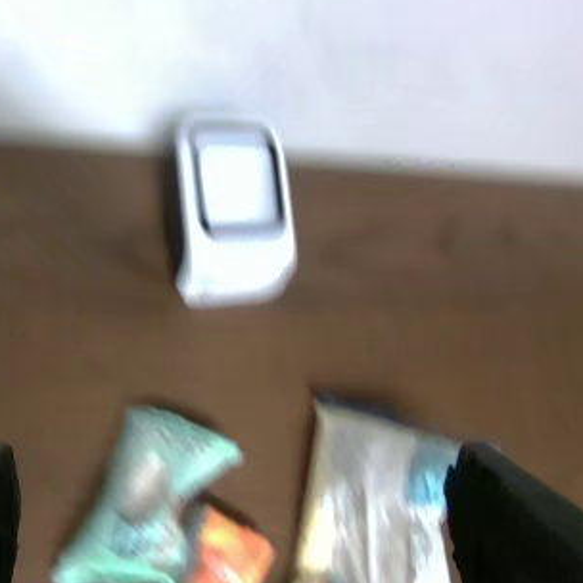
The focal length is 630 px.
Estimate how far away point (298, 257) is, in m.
0.557
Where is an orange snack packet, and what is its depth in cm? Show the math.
Position in the image: (234, 551)
Endpoints: (197, 553), (266, 569)
Size in pixels = √((266 − 197)² + (569 − 553)²) = 71 px
Actual size ≈ 4.7 cm
Depth = focal length × actual size ÷ size in pixels = 630 × 4.7 ÷ 71 = 41.7 cm
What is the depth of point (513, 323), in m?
0.609
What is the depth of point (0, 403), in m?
0.419
